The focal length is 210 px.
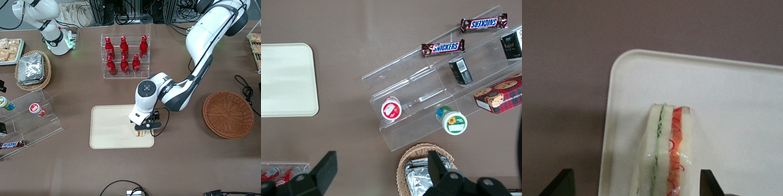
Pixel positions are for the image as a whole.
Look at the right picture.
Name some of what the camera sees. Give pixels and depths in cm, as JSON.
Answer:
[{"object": "sandwich", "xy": [664, 167], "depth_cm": 19.2}, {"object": "tray", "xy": [764, 117], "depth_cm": 27.7}]

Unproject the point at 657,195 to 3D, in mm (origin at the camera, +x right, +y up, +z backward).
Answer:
(4, -88, -189)

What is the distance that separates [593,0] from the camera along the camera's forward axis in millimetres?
278

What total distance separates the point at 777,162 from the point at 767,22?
18.4cm

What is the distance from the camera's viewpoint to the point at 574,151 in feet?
0.91

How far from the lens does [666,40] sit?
0.28 m

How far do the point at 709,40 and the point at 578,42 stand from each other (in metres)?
0.17

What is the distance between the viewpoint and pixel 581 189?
0.28 meters

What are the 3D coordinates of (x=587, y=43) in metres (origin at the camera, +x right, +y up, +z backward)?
(-0.084, 0.070, -0.278)

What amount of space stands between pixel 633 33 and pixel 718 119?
6.19 inches

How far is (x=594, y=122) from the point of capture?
278 millimetres

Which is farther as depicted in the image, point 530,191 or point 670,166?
point 530,191

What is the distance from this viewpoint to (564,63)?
0.913 ft

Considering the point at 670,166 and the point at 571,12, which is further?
the point at 571,12

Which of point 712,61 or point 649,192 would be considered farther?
point 712,61

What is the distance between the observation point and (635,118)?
0.28m

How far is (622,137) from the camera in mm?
276

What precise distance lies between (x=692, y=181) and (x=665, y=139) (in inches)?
4.11
